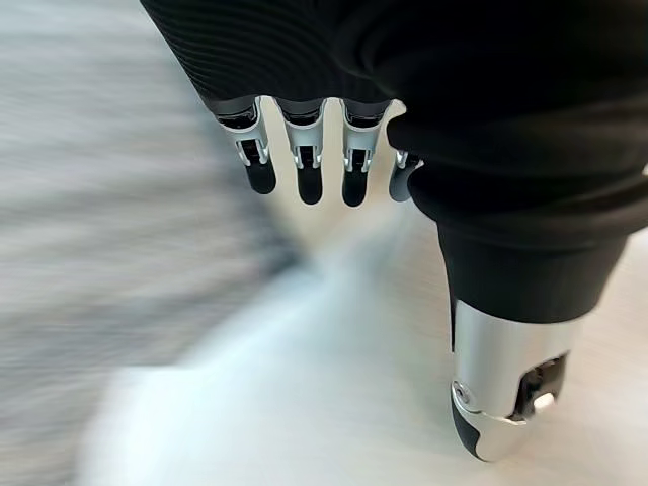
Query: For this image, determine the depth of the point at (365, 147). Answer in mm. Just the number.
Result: 153
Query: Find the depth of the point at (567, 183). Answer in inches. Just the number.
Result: 1.7
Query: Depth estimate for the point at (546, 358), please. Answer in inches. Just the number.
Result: 2.5
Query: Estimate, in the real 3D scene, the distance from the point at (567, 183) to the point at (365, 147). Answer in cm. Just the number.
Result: 11.9
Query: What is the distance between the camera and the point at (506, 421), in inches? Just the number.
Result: 2.9
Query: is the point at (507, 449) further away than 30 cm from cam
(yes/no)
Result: no
